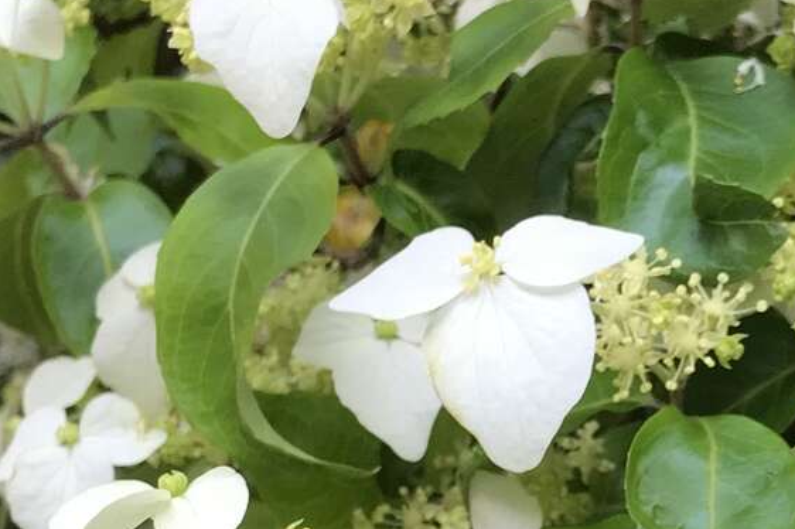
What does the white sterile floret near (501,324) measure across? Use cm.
3.0 cm
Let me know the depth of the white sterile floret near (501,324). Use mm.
286 mm
